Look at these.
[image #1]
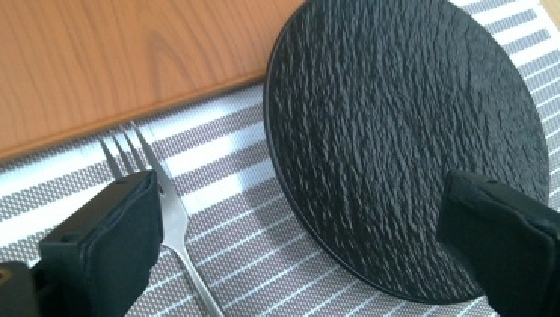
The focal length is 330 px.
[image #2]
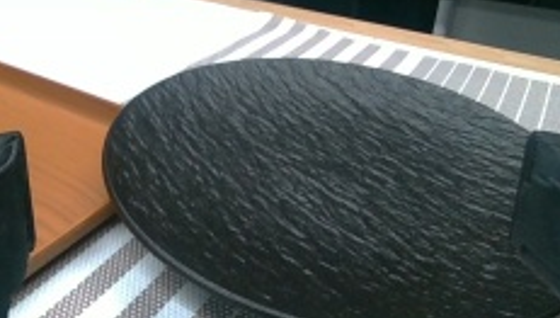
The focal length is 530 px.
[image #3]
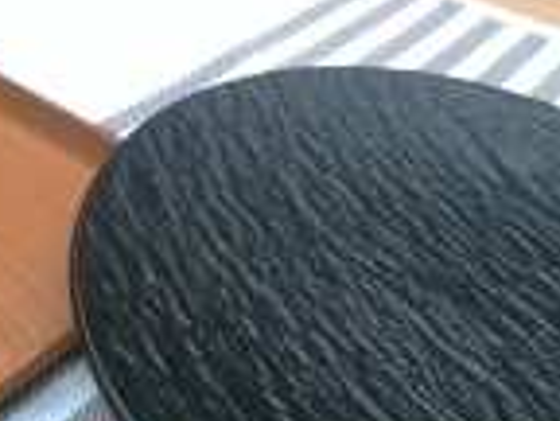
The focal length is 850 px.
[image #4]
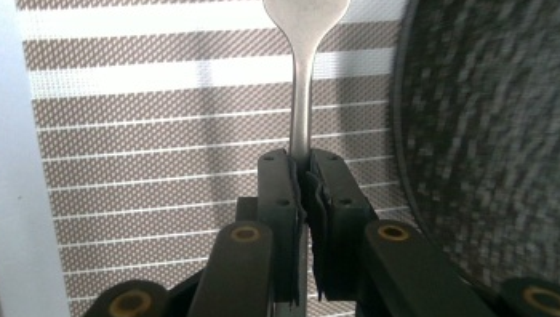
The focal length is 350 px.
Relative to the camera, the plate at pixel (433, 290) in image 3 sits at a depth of 24.9 cm.
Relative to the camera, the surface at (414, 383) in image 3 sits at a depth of 22.0 cm.
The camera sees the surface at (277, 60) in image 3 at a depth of 37.5 cm.
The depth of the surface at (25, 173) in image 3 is 28.6 cm.
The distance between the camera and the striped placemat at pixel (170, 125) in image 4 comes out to 14.6 cm.
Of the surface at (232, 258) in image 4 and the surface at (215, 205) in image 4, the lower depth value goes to the surface at (232, 258) in image 4.
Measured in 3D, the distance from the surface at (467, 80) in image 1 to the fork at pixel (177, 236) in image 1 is 22.5 cm.
